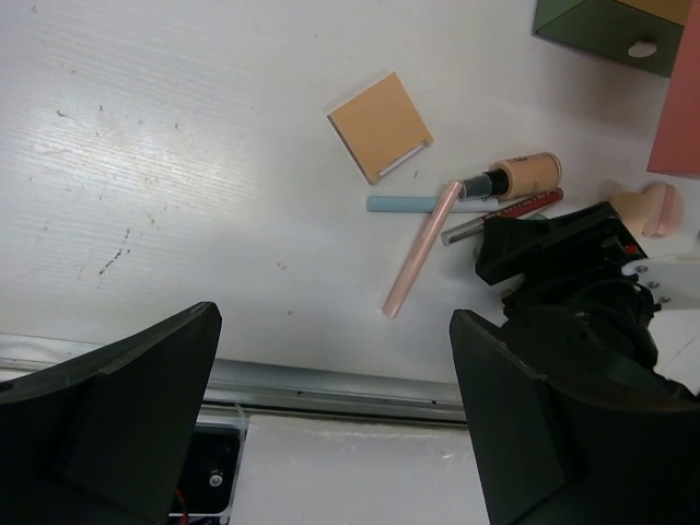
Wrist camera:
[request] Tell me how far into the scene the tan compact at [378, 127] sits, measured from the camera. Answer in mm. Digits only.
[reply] 354
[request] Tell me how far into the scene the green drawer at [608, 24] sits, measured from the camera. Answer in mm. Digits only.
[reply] 358
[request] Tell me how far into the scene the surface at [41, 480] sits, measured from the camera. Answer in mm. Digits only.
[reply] 67
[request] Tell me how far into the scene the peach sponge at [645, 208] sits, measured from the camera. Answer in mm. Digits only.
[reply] 433
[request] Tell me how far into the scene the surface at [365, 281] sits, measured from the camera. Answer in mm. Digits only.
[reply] 374
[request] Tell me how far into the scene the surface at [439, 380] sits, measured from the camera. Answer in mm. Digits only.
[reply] 406
